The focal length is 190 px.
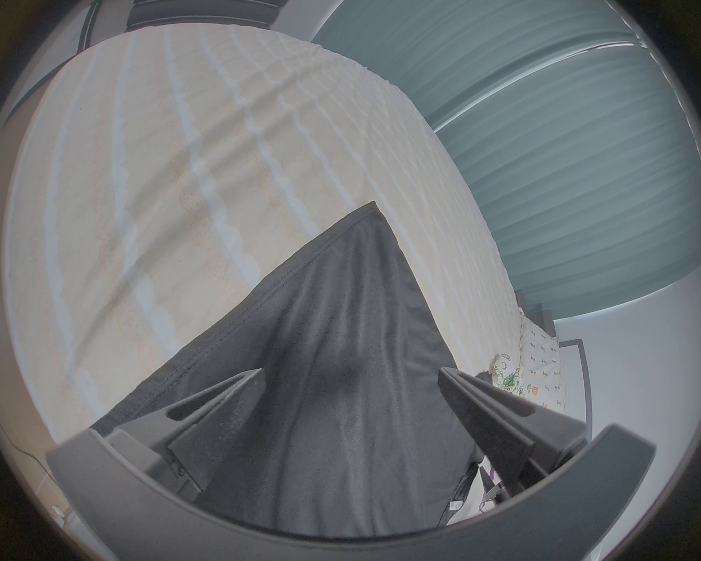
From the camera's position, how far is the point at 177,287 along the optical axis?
10.5 cm

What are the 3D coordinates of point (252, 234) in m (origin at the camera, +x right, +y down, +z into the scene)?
(-0.084, -0.040, 0.150)

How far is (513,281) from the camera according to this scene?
1280 millimetres

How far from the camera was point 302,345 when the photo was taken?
0.149 metres

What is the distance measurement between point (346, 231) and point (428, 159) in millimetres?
540

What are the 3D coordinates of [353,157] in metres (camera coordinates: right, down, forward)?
(0.005, -0.196, 0.269)

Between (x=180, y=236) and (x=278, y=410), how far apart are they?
0.500 feet

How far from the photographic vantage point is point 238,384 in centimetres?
7.3

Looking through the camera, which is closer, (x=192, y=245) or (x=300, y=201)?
(x=192, y=245)

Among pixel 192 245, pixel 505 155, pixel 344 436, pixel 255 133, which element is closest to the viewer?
pixel 192 245

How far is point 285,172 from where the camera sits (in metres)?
0.185

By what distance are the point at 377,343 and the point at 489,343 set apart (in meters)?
0.466

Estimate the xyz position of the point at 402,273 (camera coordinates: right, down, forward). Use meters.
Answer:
(0.069, -0.009, 0.245)

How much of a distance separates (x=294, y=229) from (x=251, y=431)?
0.581ft

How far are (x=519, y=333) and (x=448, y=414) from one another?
42.88 inches

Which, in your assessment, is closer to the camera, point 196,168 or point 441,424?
point 196,168

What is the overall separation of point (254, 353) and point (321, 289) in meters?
0.079

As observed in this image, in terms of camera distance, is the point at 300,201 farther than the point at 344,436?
Yes

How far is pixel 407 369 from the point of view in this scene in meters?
0.216

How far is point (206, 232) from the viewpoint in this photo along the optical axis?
0.413ft

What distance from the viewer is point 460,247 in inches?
18.25

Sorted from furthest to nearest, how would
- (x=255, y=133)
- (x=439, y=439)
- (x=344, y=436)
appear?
(x=439, y=439) > (x=255, y=133) > (x=344, y=436)

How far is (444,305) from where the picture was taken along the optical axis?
0.320 meters
